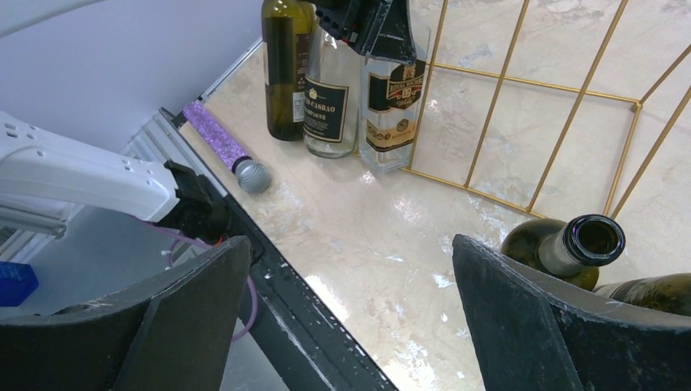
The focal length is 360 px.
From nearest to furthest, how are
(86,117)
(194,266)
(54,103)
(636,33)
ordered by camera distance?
(194,266)
(636,33)
(54,103)
(86,117)

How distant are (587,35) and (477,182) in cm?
28.1

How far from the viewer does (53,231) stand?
2.208 feet

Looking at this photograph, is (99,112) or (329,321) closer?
(329,321)

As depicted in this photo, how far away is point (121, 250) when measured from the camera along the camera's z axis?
631 millimetres

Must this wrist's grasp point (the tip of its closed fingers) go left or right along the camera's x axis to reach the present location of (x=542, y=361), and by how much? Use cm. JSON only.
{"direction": "right", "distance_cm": 4.5}

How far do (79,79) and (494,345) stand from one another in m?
0.721

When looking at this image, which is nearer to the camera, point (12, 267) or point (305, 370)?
point (305, 370)

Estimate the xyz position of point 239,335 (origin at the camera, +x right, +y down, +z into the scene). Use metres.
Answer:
(-0.168, 0.200, 0.523)

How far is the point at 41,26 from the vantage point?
0.500 m

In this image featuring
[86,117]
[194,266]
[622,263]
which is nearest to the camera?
[194,266]

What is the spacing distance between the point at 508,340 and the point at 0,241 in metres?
0.957

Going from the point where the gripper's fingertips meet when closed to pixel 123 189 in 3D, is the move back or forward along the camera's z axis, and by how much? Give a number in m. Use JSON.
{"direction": "forward", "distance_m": 0.247}

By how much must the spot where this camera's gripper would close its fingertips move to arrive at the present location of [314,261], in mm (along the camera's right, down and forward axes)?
(-54, 66, 388)

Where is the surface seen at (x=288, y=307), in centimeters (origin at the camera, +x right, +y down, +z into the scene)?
(-9.3, 15.8, 52.1)

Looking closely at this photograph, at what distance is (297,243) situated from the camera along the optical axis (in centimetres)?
55.2

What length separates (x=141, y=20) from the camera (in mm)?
580

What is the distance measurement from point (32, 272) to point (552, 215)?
902 mm

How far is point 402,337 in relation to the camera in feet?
1.548

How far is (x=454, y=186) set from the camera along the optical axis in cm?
51.0

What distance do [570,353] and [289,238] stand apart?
51.0 cm

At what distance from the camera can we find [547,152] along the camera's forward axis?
0.490 metres

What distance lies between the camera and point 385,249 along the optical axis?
0.512 m

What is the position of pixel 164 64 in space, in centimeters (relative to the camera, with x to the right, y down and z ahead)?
(-35.0, -25.3, 65.4)

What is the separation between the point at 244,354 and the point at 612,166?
0.573m

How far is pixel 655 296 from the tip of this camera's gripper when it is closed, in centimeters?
25.7

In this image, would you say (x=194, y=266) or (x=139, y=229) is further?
(x=139, y=229)
